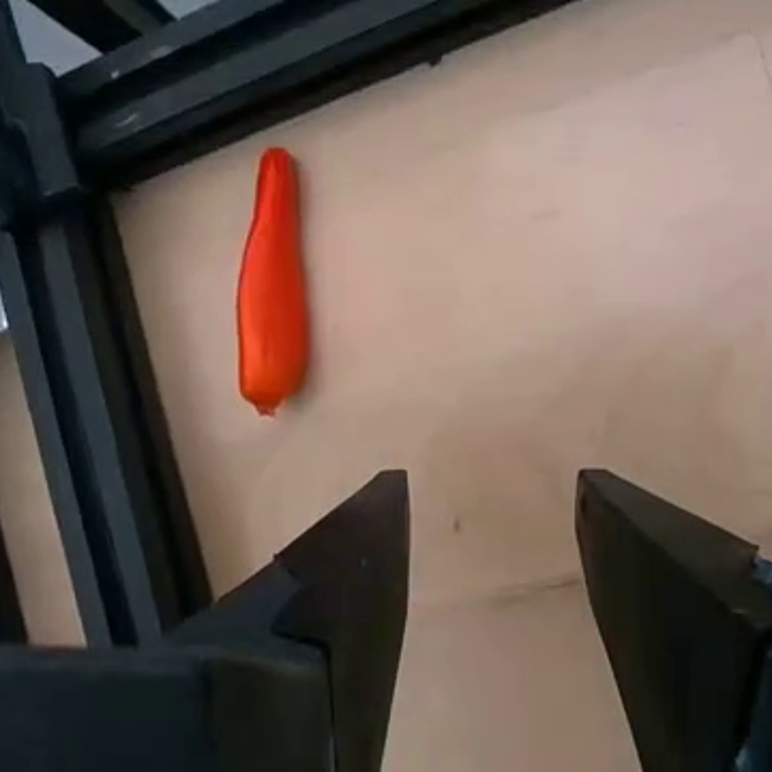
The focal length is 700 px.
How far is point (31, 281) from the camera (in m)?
0.150
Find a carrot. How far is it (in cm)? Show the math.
Position in the image: (275, 314)
Edge pixels: (272, 149), (272, 412)
Apparent size = 412 - 149 = 263 px
Actual size ≈ 5.7 cm
Distance = focal length × actual size / apparent size = 700 × 5.7 / 263 = 15.2 cm
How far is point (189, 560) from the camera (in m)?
0.156
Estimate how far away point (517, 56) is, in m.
0.144
